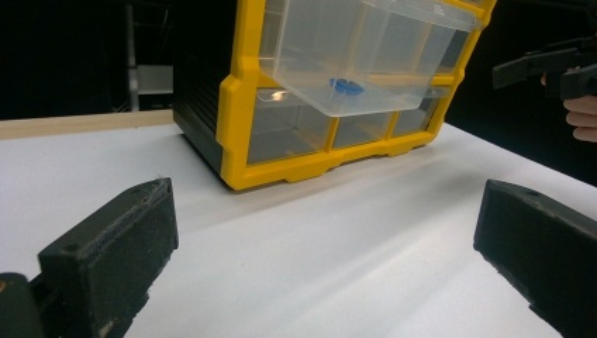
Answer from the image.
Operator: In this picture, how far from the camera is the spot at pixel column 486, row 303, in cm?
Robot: 25.0 cm
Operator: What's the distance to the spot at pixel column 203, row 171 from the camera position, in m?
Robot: 0.329 m
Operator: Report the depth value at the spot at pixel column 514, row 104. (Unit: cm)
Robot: 105.6 cm
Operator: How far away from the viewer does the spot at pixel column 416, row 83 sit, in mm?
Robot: 253 mm
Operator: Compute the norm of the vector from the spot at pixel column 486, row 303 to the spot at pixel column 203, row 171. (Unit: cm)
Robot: 29.0 cm
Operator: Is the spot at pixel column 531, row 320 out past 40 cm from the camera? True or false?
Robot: false
